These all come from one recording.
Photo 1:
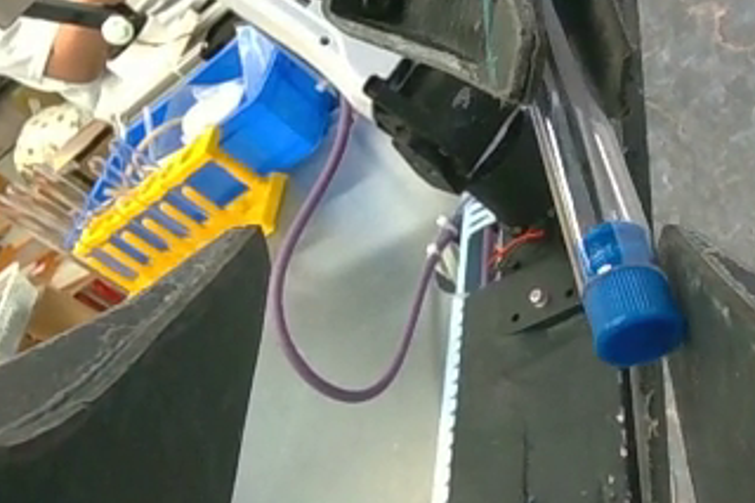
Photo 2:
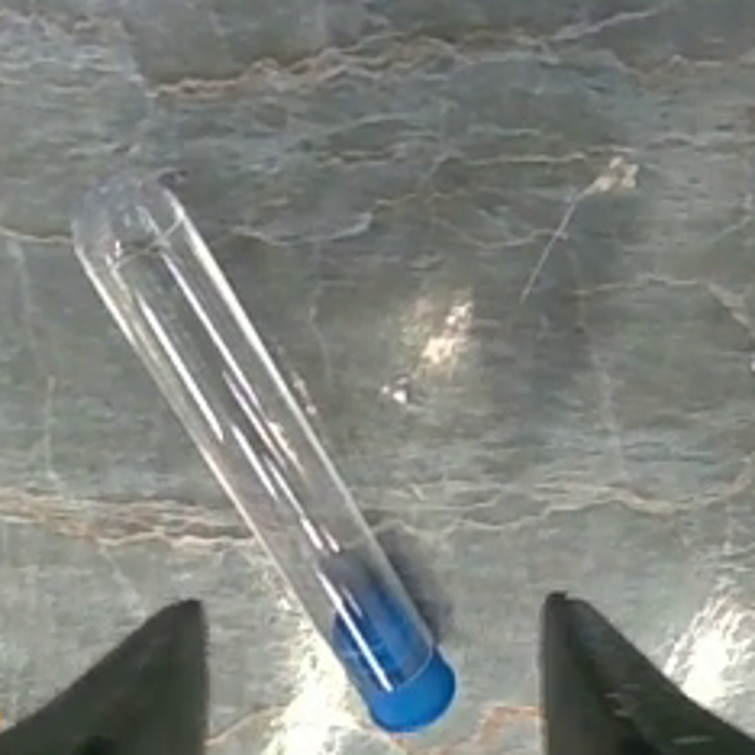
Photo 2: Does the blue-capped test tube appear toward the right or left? Left
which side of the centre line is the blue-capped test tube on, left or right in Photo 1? Right
